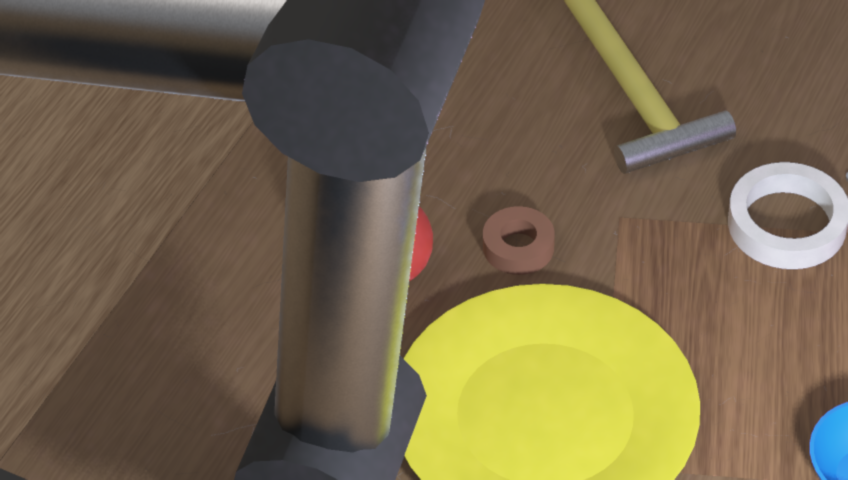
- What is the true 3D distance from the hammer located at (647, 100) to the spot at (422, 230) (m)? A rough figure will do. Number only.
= 0.3
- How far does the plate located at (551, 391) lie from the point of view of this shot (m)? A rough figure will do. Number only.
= 1.8
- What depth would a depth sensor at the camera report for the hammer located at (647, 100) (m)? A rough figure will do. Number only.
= 1.9
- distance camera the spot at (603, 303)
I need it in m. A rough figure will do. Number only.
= 1.8
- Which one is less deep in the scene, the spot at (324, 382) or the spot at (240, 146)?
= spot at (324, 382)
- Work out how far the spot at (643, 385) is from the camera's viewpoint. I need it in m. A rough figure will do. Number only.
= 1.8
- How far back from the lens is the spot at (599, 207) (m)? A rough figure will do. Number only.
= 1.9
